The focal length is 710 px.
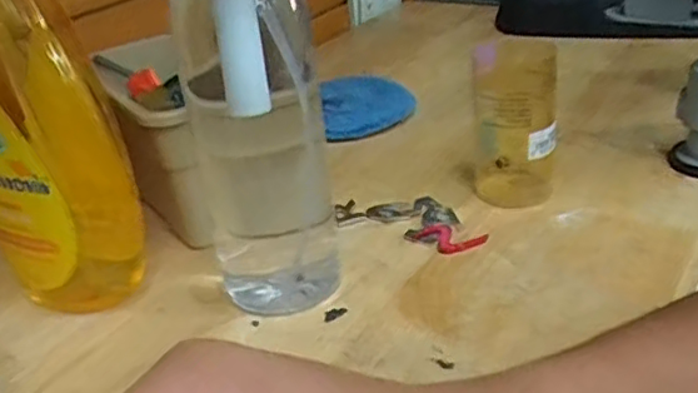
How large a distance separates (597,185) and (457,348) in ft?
0.606

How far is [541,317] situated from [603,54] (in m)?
0.420

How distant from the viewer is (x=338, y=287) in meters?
0.401

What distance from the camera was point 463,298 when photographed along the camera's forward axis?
1.252 ft

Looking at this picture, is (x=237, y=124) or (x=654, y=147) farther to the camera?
(x=654, y=147)

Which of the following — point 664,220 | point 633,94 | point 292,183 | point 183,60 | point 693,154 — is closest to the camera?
point 183,60

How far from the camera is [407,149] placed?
1.785 feet

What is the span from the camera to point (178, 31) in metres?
0.325

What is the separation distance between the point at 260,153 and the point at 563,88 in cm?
31.1

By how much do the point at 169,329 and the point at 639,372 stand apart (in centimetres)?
23.9

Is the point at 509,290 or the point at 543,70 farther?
the point at 543,70

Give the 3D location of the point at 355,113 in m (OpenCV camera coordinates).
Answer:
(0.006, -0.069, 0.585)

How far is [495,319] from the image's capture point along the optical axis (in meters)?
0.364

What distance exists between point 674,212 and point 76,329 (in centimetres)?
35.7

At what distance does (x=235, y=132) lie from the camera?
35.2 cm

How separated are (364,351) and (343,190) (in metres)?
0.163

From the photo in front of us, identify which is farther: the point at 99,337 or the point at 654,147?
the point at 654,147

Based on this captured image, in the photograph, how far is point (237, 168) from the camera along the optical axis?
0.362 metres

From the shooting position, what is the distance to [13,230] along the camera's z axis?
14.89 inches

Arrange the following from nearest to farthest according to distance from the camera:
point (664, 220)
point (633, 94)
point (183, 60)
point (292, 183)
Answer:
point (183, 60) → point (292, 183) → point (664, 220) → point (633, 94)

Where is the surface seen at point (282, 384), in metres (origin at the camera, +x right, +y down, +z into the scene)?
(-0.018, 0.050, 0.189)

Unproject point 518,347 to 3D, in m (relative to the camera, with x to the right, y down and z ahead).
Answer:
(0.082, 0.073, 0.344)

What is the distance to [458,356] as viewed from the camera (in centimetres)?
34.2
